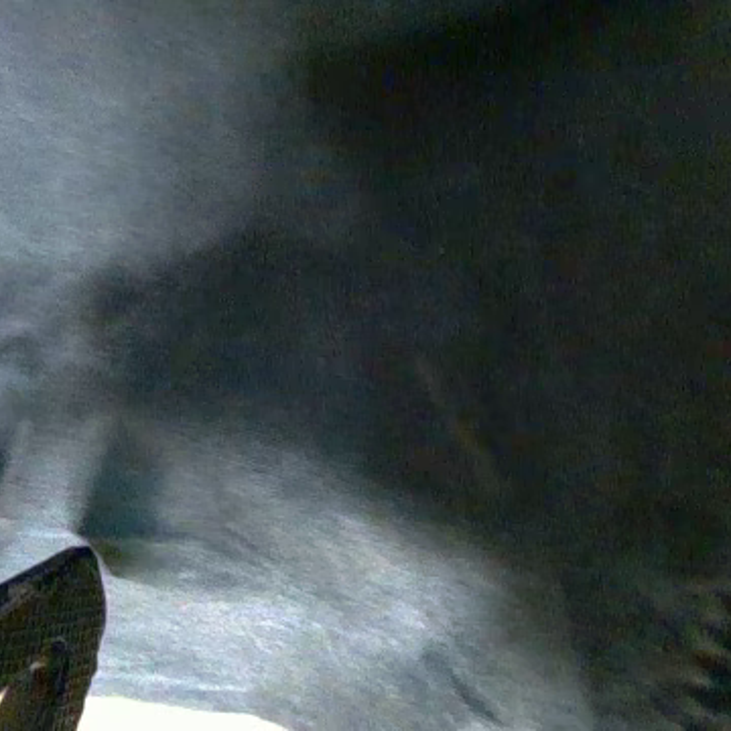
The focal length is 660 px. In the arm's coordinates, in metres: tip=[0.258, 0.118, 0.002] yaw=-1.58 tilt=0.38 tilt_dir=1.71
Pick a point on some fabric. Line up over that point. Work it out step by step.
Fabric: at (388, 307)
Going straight down, the gripper lands at: (430, 557)
Error right in the picture ≈ -0.008 m
Error up in the picture ≈ 0.040 m
Picture right, in the arm's axes = (cos(yaw), sin(yaw)) = (cos(-1.58), sin(-1.58)) = (-0.009, -1.000)
Picture up, in the arm's axes = (-sin(yaw), cos(yaw)) = (1.000, -0.009)
Move = error right × picture right + error up × picture up = -0.008 × (-0.009, -1.000) + 0.040 × (1.000, -0.009) = (0.040, 0.008) m
Goal = tip + move = (0.258, 0.118) + (0.040, 0.008) = (0.298, 0.126) m
Length of the move = √(0.040² + 0.008²) = 0.041 m
Lined up before moving (within 0.02 m)? 0.041 ≥ 0.02, so no
